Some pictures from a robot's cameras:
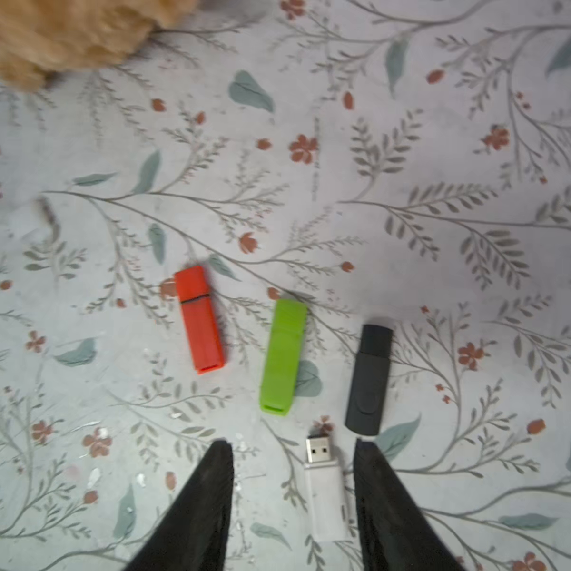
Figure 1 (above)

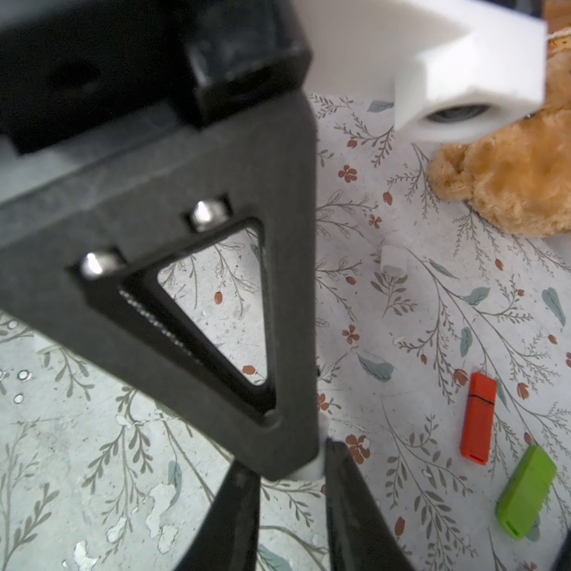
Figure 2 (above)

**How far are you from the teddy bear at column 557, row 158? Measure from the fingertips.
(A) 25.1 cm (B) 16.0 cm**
A

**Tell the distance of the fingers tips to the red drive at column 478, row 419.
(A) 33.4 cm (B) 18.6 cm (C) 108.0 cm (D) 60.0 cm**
B

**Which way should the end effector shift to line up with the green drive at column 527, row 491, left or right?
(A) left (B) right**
B

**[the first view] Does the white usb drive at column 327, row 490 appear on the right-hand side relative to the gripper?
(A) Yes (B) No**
A

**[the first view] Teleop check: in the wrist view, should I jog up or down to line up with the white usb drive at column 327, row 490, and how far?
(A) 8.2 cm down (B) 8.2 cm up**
A

